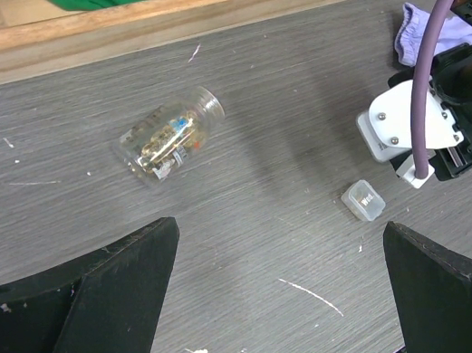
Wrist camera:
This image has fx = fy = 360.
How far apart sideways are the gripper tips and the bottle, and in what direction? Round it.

That's 4 inches left.

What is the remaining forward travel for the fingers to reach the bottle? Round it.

The bottle: 5 inches.

